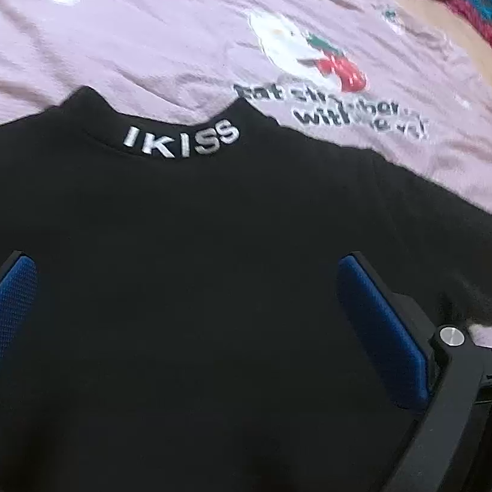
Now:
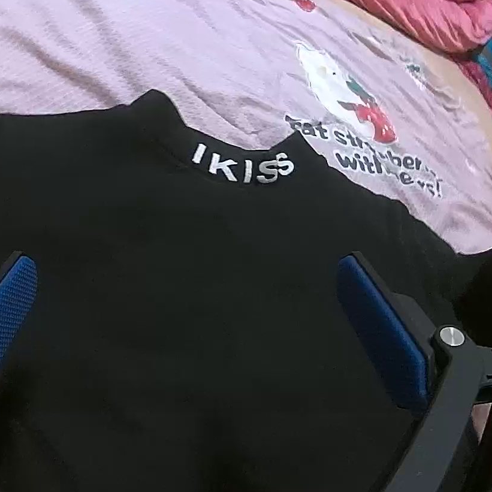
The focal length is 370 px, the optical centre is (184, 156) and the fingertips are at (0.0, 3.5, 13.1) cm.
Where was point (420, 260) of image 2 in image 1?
[402, 213]
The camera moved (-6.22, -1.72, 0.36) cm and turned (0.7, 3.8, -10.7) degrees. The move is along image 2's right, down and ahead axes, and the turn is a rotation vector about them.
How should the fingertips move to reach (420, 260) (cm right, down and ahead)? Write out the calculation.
In image 1: (402, 213)
Lens distortion: too large to triangulate
Depth ≈ 27.5 cm
Right of the camera ≈ 21.4 cm
Down from the camera ≈ 9.5 cm
From the fingertips = (right, down, depth) - fingertips = (21.4, 9.5, 27.5) - (0.0, 3.5, 13.1) = (21.4, 6.0, 14.4) cm
Between the fingers? no
